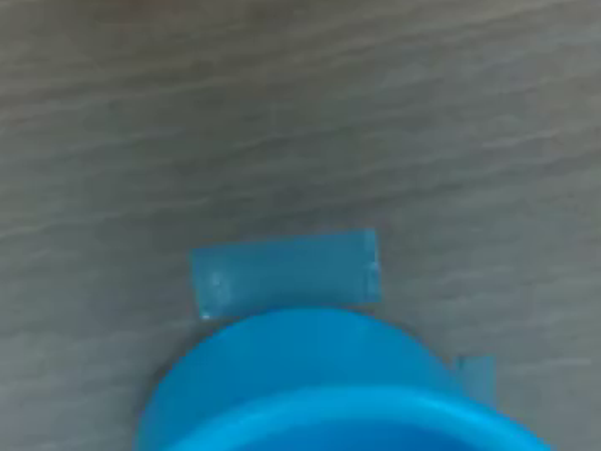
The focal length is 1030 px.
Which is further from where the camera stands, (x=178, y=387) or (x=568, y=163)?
(x=568, y=163)

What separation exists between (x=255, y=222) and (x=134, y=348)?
4.2cm

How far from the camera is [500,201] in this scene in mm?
245

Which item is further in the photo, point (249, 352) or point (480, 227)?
point (480, 227)

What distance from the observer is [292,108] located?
234 millimetres

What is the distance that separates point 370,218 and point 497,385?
0.174ft

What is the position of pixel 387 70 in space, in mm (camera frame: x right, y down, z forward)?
(19, -35, 235)

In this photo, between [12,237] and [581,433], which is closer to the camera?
[12,237]

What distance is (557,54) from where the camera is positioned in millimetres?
238

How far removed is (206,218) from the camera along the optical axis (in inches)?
9.37

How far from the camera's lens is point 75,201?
0.234 metres

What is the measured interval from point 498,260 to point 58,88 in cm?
10.9

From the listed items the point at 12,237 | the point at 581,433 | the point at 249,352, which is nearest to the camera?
the point at 249,352

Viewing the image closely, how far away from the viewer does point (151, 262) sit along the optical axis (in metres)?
0.239

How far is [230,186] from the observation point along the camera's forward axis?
9.32 inches

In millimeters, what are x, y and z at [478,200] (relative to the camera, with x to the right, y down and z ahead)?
(41, -6, 244)

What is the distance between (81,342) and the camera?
24.1cm

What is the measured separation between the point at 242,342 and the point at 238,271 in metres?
0.025

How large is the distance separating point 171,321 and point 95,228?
2.9 cm

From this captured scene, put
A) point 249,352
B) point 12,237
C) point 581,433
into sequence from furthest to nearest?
1. point 581,433
2. point 12,237
3. point 249,352

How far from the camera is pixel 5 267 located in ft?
0.772

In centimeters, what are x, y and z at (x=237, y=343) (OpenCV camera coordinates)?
(-1.4, 2.6, 22.2)

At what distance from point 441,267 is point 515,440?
0.076m
